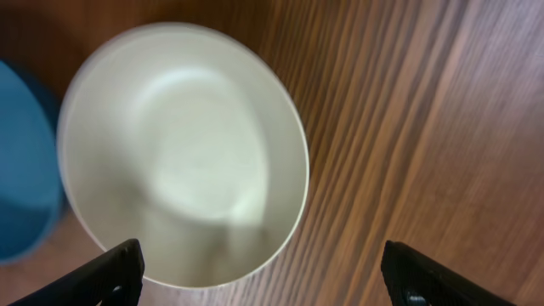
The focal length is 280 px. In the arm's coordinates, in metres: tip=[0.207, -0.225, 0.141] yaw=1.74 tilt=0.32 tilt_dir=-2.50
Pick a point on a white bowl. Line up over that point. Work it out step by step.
White bowl: at (184, 150)
Where the gripper would land: (293, 176)
Gap right in the image ≈ -0.103 m
Gap up in the image ≈ 0.014 m
Image right, in the arm's axes = (cos(yaw), sin(yaw)) = (cos(1.74), sin(1.74)) = (-0.168, 0.986)
Image up, in the arm's axes = (-sin(yaw), cos(yaw)) = (-0.986, -0.168)
Move = gap right · image right + gap up · image up = -0.103 · (-0.168, 0.986) + 0.014 · (-0.986, -0.168) = (0.003, -0.104) m
Target = tip + move = (0.207, -0.225) + (0.003, -0.104) = (0.210, -0.329) m
Distance to move = √(0.003² + (-0.104)²) = 0.104 m
Lined up before moving (within 0.02 m)? 0.104 ≥ 0.02, so no
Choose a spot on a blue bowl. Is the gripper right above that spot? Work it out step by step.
Blue bowl: at (31, 185)
Where the gripper would land: (293, 176)
Gap right in the image ≈ -0.281 m
Gap up in the image ≈ -0.029 m
Image right, in the arm's axes = (cos(yaw), sin(yaw)) = (cos(1.74), sin(1.74)) = (-0.168, 0.986)
Image up, in the arm's axes = (-sin(yaw), cos(yaw)) = (-0.986, -0.168)
Move = gap right · image right + gap up · image up = -0.281 · (-0.168, 0.986) + (-0.029) · (-0.986, -0.168) = (0.076, -0.272) m
Target = tip + move = (0.207, -0.225) + (0.076, -0.272) = (0.283, -0.497) m
Distance to move = √(0.076² + (-0.272)²) = 0.282 m
Lined up (within 0.02 m)? 0.282 ≥ 0.02, so no
